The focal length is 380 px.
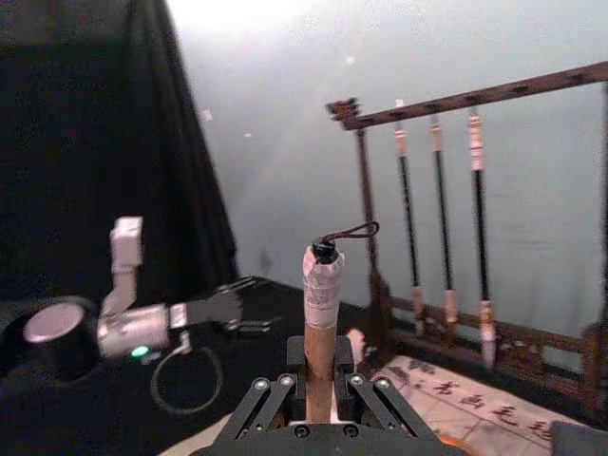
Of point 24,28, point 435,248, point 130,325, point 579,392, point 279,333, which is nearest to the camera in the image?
point 579,392

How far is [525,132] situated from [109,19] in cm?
101.2

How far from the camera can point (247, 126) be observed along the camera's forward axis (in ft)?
2.923

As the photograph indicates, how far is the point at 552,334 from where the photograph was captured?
0.358 metres

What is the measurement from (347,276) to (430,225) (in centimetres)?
23.4

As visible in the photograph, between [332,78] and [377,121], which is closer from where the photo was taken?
[377,121]

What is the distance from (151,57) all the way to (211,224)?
19.14 inches

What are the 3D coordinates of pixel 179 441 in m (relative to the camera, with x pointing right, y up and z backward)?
(-0.152, -0.264, -0.460)

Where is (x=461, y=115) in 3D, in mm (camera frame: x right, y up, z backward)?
(209, 148, -488)

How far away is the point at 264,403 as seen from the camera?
124 millimetres

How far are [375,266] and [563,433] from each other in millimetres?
258

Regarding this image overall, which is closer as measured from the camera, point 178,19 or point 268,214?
point 268,214

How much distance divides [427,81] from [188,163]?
2.386 ft

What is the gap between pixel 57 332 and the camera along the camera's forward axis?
42.5 cm

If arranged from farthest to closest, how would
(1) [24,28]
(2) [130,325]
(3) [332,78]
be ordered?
(1) [24,28], (3) [332,78], (2) [130,325]

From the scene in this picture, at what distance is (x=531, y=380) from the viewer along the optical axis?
379 mm

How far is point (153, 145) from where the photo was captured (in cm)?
102.7

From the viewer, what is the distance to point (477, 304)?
1.786 feet

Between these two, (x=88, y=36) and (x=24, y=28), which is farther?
(x=88, y=36)

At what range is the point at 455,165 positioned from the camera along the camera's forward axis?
51.4 centimetres

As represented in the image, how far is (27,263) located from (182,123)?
519 mm

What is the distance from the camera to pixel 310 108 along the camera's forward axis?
0.708m

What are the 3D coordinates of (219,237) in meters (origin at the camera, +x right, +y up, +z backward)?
(-0.239, -0.025, -1.093)
